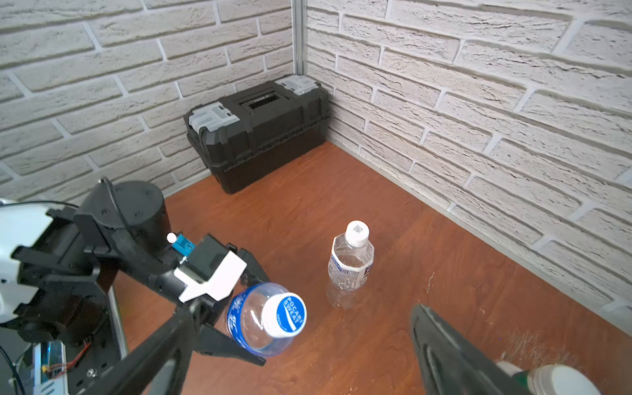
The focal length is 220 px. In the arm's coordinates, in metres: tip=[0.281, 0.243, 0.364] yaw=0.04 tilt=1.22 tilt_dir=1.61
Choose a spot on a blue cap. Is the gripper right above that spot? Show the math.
Blue cap: pixel (286, 314)
Where the gripper would land: (305, 393)
Gap right in the picture ≈ -0.015 m
Gap up in the picture ≈ 0.024 m
Picture right, in the arm's axes = (cos(yaw), sin(yaw)) = (cos(0.04), sin(0.04)) = (0.999, 0.040)
Picture up, in the arm's axes = (-sin(yaw), cos(yaw)) = (-0.040, 0.999)
Move = gap right * picture right + gap up * picture up = -0.015 * (0.999, 0.040) + 0.024 * (-0.040, 0.999) = (-0.016, 0.023) m
New position = tip + move = (0.281, 0.243) + (-0.016, 0.023) = (0.265, 0.266) m
Distance to move = sqrt((-0.016)^2 + 0.023^2) = 0.028 m
Lined up (within 0.02 m)? 0.028 >= 0.02, so no
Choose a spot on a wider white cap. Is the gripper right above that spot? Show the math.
Wider white cap: pixel (560, 378)
Where the gripper would land: (305, 393)
Gap right in the picture ≈ 0.246 m
Gap up in the picture ≈ 0.001 m
Picture right, in the arm's axes = (cos(yaw), sin(yaw)) = (cos(0.04), sin(0.04)) = (0.999, 0.040)
Picture up, in the arm's axes = (-sin(yaw), cos(yaw)) = (-0.040, 0.999)
Move = gap right * picture right + gap up * picture up = 0.246 * (0.999, 0.040) + 0.001 * (-0.040, 0.999) = (0.246, 0.011) m
New position = tip + move = (0.281, 0.243) + (0.246, 0.011) = (0.527, 0.254) m
Distance to move = sqrt(0.246^2 + 0.011^2) = 0.246 m
Lined up (within 0.02 m)? 0.246 >= 0.02, so no
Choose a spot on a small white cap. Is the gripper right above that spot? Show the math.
Small white cap: pixel (356, 232)
Where the gripper would land: (305, 393)
Gap right in the picture ≈ 0.066 m
Gap up in the picture ≈ 0.140 m
Picture right, in the arm's axes = (cos(yaw), sin(yaw)) = (cos(0.04), sin(0.04)) = (0.999, 0.040)
Picture up, in the arm's axes = (-sin(yaw), cos(yaw)) = (-0.040, 0.999)
Move = gap right * picture right + gap up * picture up = 0.066 * (0.999, 0.040) + 0.140 * (-0.040, 0.999) = (0.060, 0.143) m
New position = tip + move = (0.281, 0.243) + (0.060, 0.143) = (0.341, 0.386) m
Distance to move = sqrt(0.060^2 + 0.143^2) = 0.155 m
Lined up (within 0.02 m)? 0.155 >= 0.02, so no
